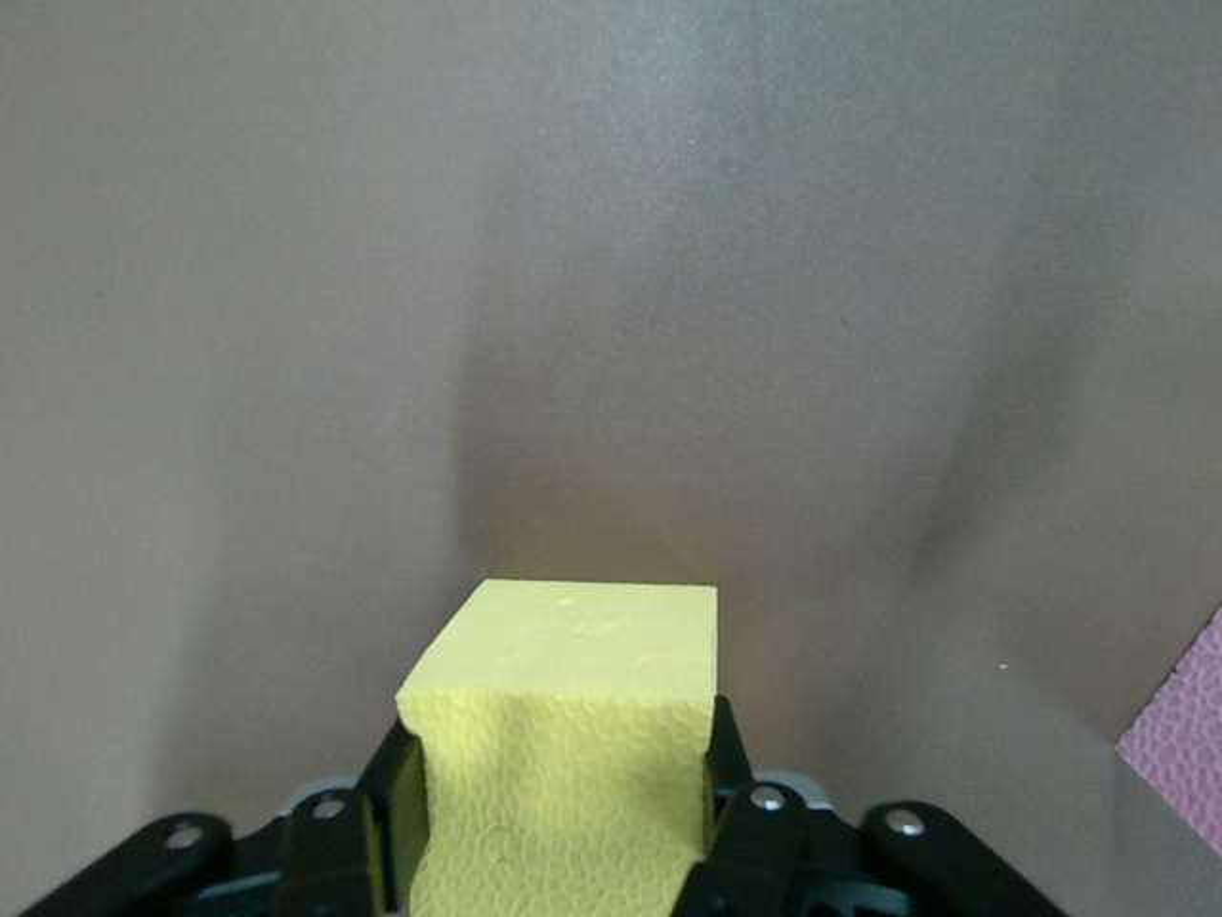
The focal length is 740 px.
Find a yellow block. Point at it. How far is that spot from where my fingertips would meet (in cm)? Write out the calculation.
Where the fingertips would meet: pixel (566, 730), depth: about 16.4 cm
Yellow block: pixel (558, 705), depth: about 13.3 cm
Forward = object depth - fingertip depth = 13.3 - 16.4 = -3.1 cm
Right of the fingertips: about 0.1 cm
Down from the fingertips: about -1.6 cm
Distance = sqrt(forward^2 + right^2 + down^2) = sqrt((-3.1)^2 + 0.1^2 + (-1.6)^2) = 3.5 cm
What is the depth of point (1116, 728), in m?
0.18
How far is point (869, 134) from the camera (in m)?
0.16
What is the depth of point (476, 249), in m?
0.18
